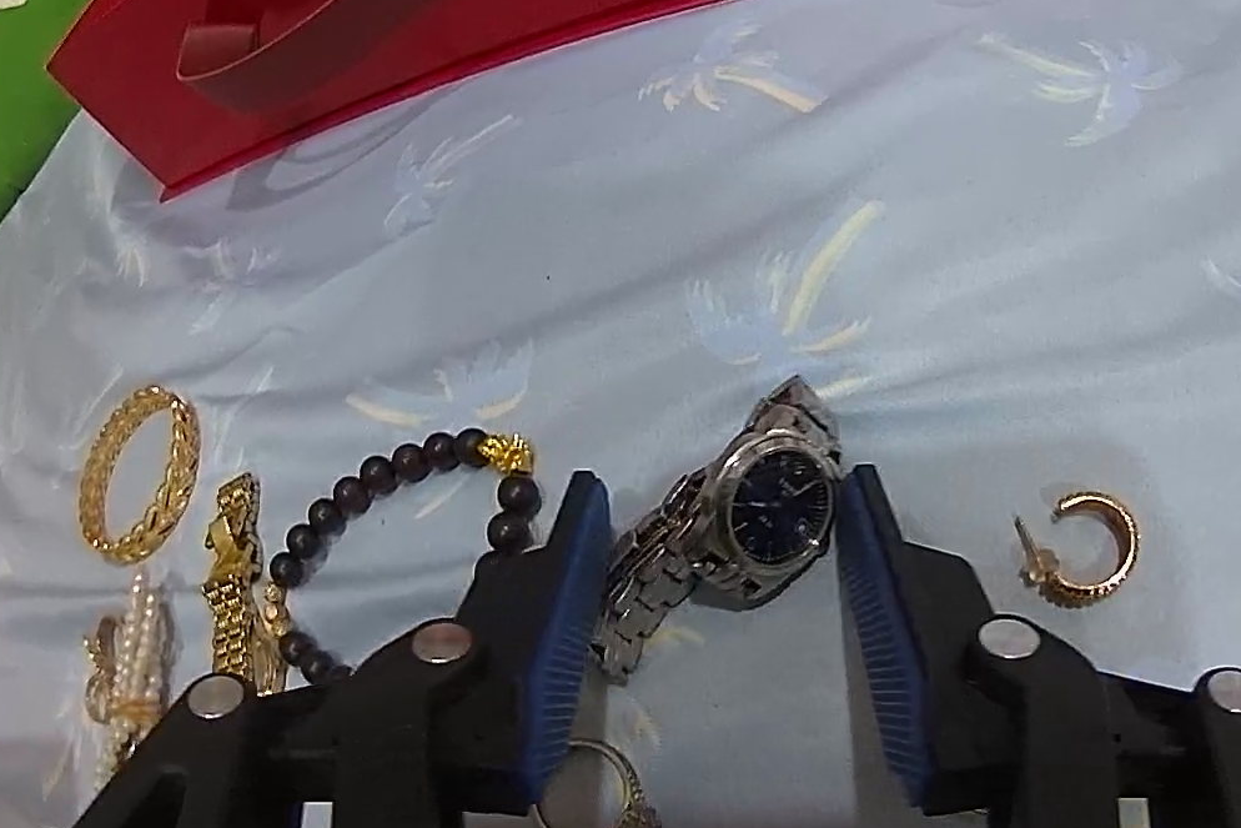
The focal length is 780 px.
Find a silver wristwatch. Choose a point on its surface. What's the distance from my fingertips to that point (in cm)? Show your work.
Where the fingertips would meet: at (733, 517), depth ~ 12.9 cm
Silver wristwatch: at (738, 527), depth ~ 11.6 cm
Forward = object depth - fingertip depth = 11.6 - 12.9 = -1.3 cm
Right of the fingertips ~ 0.1 cm
Down from the fingertips ~ -0.2 cm
Distance = sqrt(forward**2 + right**2 + down**2) = sqrt((-1.3)**2 + 0.1**2 + (-0.2)**2) = 1.3 cm
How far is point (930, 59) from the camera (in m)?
0.19
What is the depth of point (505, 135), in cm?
22.1
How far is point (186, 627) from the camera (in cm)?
14.7
